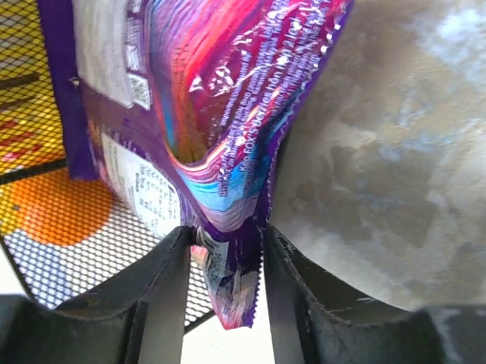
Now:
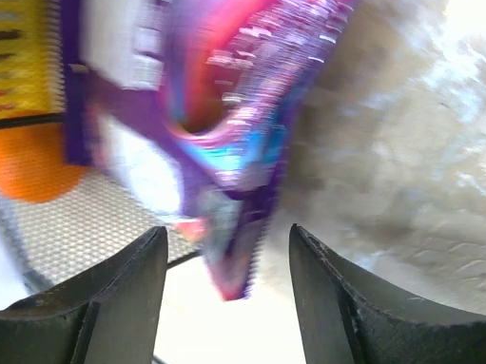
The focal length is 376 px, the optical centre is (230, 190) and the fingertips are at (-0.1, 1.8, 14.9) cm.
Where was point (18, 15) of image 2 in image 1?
[29, 60]
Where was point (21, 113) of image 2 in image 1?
[48, 156]
